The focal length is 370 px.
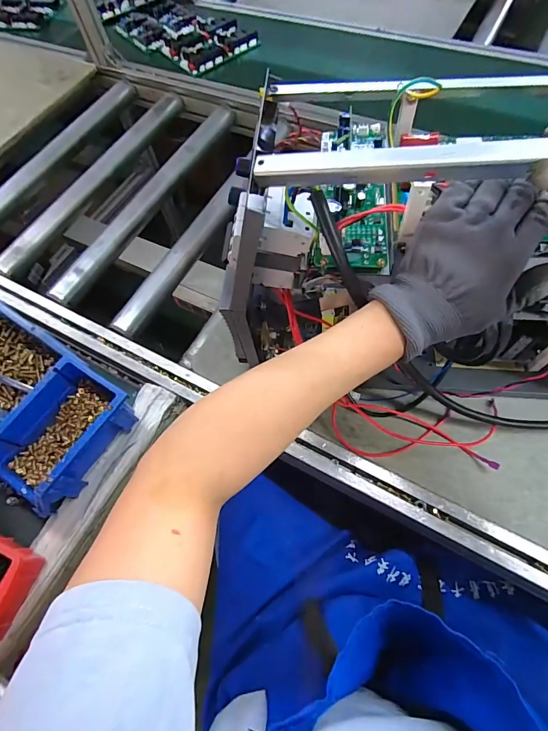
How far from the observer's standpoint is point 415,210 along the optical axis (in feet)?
0.94

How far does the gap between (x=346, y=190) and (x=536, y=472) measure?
15.77 inches

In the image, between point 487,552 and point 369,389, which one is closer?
point 487,552

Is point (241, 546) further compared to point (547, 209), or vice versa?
point (241, 546)

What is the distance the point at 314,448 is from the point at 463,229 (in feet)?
1.04

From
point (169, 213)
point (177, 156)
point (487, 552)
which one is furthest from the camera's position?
point (169, 213)

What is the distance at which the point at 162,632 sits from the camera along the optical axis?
18.2 centimetres

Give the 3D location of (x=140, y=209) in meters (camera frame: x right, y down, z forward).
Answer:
(-0.266, -0.311, 0.745)

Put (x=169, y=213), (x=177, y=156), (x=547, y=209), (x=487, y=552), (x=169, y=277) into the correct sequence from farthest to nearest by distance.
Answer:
(x=169, y=213) > (x=177, y=156) > (x=169, y=277) > (x=487, y=552) > (x=547, y=209)

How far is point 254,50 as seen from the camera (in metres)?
0.91

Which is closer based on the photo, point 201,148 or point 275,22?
point 201,148

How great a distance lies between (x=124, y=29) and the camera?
0.98 meters

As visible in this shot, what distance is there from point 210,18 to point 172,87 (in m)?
0.23

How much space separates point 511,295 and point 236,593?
47.9 centimetres

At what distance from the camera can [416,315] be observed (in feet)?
0.93

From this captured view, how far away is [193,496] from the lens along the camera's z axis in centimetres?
23.3

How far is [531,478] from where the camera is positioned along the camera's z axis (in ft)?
1.47

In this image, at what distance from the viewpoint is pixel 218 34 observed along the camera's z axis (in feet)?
3.04

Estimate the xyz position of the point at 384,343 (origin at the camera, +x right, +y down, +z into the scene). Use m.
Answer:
(0.084, -0.017, 0.285)

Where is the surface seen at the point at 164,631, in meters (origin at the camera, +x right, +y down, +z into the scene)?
(-0.054, 0.130, 0.183)

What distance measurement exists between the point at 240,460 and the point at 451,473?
1.068ft

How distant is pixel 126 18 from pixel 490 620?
151.4cm

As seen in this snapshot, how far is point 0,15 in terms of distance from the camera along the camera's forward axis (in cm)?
108.4
